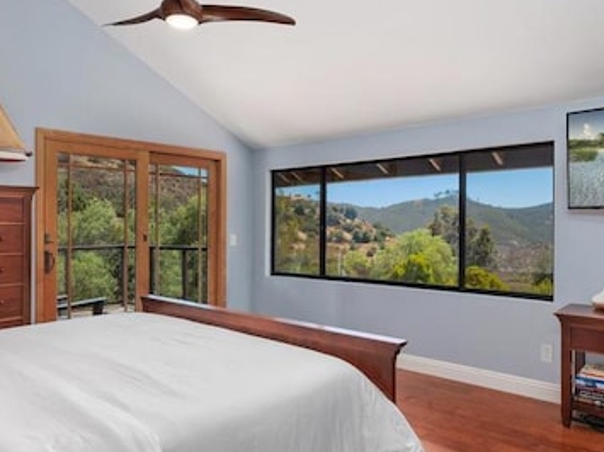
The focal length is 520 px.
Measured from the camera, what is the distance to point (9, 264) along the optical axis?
3330 mm

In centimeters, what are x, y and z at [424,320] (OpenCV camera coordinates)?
(100, 77, 422)

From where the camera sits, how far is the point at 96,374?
185cm

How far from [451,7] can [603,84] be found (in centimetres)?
112

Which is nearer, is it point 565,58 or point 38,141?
point 565,58

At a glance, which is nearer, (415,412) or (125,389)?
(125,389)

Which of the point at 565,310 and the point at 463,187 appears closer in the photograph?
the point at 565,310

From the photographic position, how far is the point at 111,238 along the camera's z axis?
4.33 metres

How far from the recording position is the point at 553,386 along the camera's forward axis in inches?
137

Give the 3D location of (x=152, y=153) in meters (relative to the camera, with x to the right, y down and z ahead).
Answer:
(-1.28, -0.62, 4.56)

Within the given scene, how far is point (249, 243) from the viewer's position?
5445 millimetres

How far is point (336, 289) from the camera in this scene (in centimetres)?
485

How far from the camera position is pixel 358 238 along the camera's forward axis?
4876mm

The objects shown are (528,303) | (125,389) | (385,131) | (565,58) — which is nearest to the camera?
(125,389)

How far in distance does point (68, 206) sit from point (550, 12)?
3527 millimetres

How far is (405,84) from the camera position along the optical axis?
3.70 m

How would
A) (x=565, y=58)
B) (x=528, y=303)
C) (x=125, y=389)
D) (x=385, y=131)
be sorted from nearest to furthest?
(x=125, y=389), (x=565, y=58), (x=528, y=303), (x=385, y=131)

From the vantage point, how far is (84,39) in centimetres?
410

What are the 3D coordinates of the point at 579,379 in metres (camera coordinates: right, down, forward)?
(1.68, 0.93, 3.09)

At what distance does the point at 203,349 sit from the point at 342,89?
2.46 meters

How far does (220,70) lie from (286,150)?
1.22 metres

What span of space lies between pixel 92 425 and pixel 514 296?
318 centimetres

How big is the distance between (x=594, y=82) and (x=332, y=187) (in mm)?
2459
